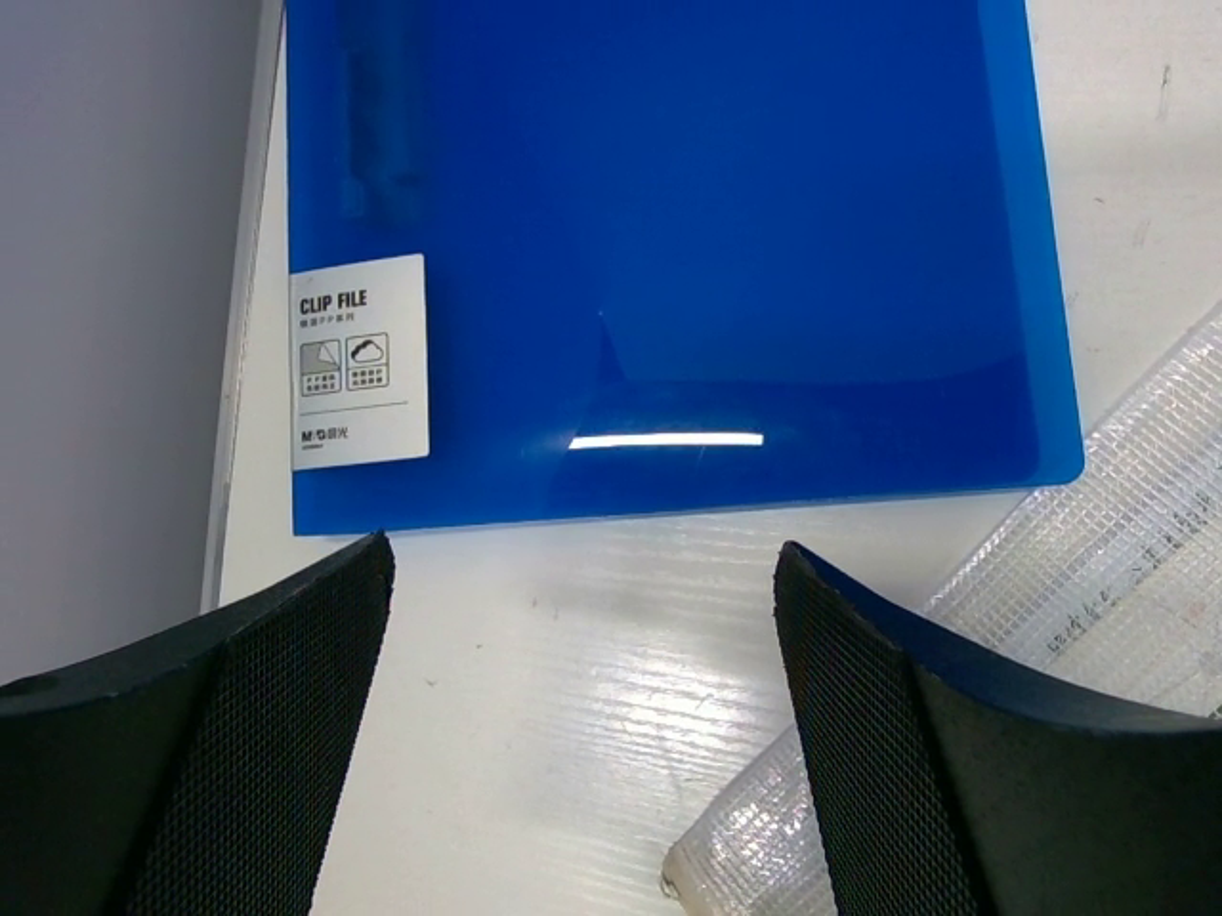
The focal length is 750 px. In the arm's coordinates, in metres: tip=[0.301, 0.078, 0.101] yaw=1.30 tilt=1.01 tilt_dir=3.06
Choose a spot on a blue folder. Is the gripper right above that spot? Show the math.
Blue folder: pixel (736, 243)
Spot straight below the gripper: (672, 548)
Gap right in the image ≈ 0.021 m
Gap up in the image ≈ 0.096 m
Image right, in the arm's axes = (cos(yaw), sin(yaw)) = (cos(1.30), sin(1.30)) = (0.267, 0.964)
Image up, in the arm's axes = (-sin(yaw), cos(yaw)) = (-0.964, 0.267)
Move = gap right × image right + gap up × image up = 0.021 × (0.267, 0.964) + 0.096 × (-0.964, 0.267) = (-0.087, 0.046) m
New position = tip + move = (0.301, 0.078) + (-0.087, 0.046) = (0.214, 0.124) m
Distance to move = √((-0.087)² + 0.046²) = 0.098 m
Lined up (within 0.02 m)? 0.098 ≥ 0.02, so no
